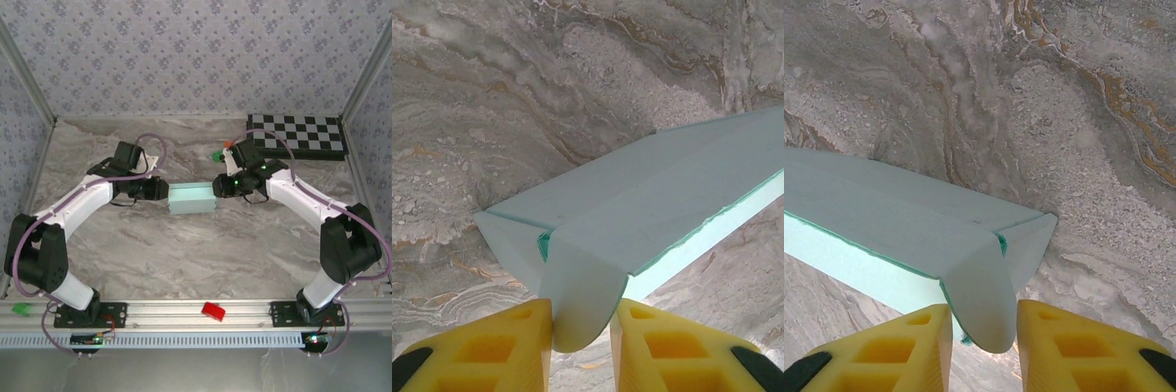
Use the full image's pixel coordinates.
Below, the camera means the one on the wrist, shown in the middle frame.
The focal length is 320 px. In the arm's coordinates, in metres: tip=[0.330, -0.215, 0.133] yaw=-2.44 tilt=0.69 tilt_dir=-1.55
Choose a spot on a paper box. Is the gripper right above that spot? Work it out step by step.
Paper box: at (678, 188)
Going straight down, the gripper lands at: (580, 316)
Error right in the picture ≈ 0.034 m
Error up in the picture ≈ 0.038 m
Picture right, in the arm's axes = (cos(yaw), sin(yaw)) = (cos(-2.44), sin(-2.44)) = (-0.764, -0.645)
Picture up, in the arm's axes = (-sin(yaw), cos(yaw)) = (0.645, -0.764)
Move = error right * picture right + error up * picture up = 0.034 * (-0.764, -0.645) + 0.038 * (0.645, -0.764) = (-0.001, -0.051) m
Target = tip + move = (0.330, -0.215) + (-0.001, -0.051) = (0.329, -0.266) m
Distance to move = sqrt((-0.001)^2 + (-0.051)^2) = 0.051 m
Lined up (within 0.02 m)? 0.051 >= 0.02, so no
